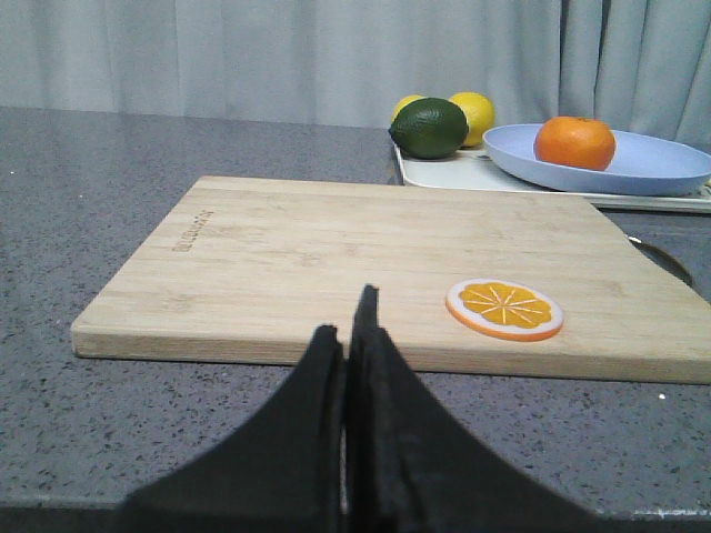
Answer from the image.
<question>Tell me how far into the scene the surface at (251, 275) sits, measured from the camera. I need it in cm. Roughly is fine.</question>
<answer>roughly 31 cm</answer>
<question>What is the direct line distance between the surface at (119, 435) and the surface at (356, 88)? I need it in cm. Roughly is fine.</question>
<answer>roughly 63 cm</answer>
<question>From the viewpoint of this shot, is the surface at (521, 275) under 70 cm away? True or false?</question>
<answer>true</answer>
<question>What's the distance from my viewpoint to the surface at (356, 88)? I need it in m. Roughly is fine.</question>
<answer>roughly 0.77 m</answer>
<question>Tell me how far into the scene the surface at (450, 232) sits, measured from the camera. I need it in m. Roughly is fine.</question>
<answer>roughly 0.38 m</answer>
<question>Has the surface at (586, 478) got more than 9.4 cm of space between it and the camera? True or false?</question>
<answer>true</answer>
